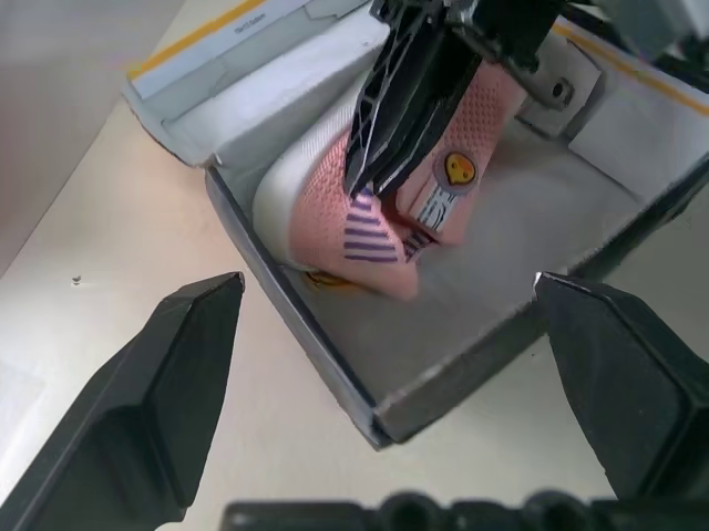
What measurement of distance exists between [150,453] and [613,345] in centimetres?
7.6

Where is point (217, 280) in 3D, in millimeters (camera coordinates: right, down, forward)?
(-29, 3, 92)

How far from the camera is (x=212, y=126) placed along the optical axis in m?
0.20

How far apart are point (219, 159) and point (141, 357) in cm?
14.0

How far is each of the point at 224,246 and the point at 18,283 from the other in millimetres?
113

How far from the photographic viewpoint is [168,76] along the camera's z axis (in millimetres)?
208

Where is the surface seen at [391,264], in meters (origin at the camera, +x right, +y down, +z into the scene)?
(0.015, -0.001, 0.179)

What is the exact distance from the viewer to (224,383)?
0.291 feet

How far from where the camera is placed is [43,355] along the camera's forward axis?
0.22 meters

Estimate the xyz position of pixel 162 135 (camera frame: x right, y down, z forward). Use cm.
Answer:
(-8.8, -6.1, 20.0)

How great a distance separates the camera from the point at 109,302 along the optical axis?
0.736 ft

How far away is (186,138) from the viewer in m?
0.20

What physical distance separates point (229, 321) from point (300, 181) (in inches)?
3.74

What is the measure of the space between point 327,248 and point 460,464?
0.11 metres

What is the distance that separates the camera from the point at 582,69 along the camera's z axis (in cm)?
20.3

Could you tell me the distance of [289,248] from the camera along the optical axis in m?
0.18

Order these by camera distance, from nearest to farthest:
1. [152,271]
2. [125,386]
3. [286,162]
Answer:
[125,386] < [286,162] < [152,271]

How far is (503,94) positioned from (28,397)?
263 mm

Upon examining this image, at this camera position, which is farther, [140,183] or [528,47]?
[140,183]

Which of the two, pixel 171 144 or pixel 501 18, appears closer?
pixel 501 18

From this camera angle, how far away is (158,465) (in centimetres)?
6.5

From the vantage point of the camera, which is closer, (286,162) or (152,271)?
(286,162)

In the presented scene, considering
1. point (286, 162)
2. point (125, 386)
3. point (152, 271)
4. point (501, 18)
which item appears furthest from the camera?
point (152, 271)
